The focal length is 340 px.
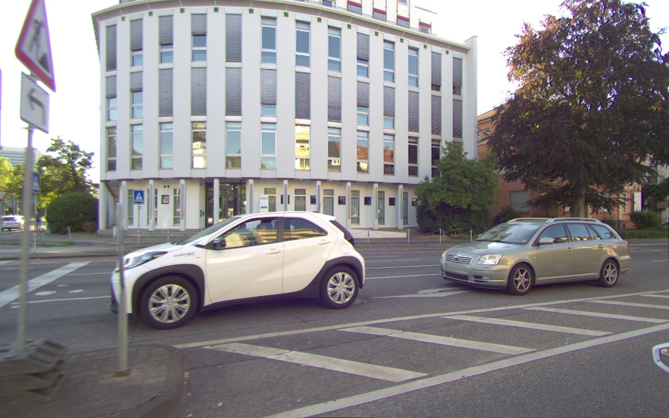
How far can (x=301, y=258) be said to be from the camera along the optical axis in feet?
16.9

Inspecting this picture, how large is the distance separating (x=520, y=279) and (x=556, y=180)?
30231 mm

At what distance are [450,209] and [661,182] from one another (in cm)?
3153

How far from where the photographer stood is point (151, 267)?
4290 mm

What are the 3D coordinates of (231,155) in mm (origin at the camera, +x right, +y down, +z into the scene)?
(-9009, -4614, 29407)

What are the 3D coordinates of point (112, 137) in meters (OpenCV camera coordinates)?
(-17.39, -5.51, 26.50)

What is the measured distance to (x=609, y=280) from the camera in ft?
25.2

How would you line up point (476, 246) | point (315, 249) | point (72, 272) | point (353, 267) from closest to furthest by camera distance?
point (315, 249), point (353, 267), point (476, 246), point (72, 272)

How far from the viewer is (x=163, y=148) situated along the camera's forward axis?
95.0 ft

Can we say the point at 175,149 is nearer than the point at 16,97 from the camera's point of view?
No

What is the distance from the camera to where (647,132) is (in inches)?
876

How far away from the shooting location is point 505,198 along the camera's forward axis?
109ft

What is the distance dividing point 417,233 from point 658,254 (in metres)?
14.5

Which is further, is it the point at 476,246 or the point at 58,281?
the point at 58,281

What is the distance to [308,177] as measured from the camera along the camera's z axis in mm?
24745

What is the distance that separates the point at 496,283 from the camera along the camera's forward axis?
21.5 ft

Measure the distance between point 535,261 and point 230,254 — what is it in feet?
19.1

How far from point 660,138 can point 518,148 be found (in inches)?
359

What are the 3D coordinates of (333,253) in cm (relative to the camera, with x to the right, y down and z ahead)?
(-5, 64, 536)

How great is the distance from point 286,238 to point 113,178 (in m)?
26.4

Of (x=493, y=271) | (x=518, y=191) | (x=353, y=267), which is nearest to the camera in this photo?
(x=353, y=267)

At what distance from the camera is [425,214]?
86.5 feet

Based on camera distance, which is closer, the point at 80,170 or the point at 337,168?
the point at 337,168
